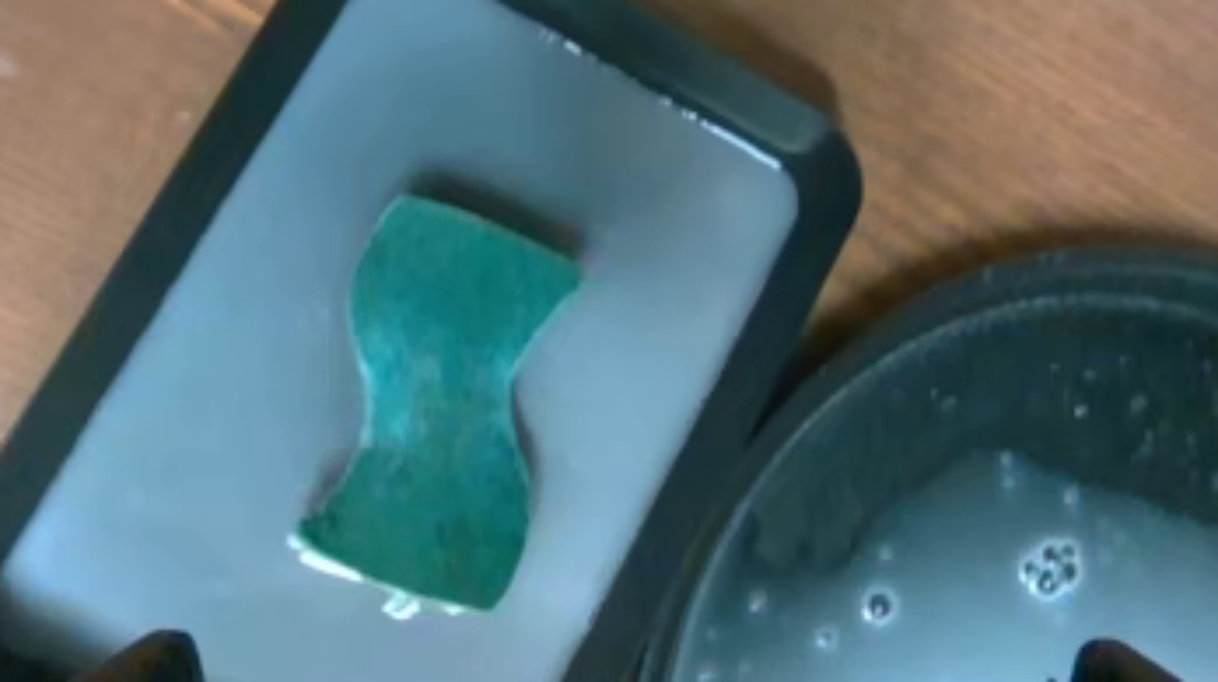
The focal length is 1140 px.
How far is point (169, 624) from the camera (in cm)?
35.2
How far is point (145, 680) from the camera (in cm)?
8.7
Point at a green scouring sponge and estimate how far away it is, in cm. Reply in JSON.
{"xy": [421, 522], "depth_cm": 34.1}
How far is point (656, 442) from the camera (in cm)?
38.6
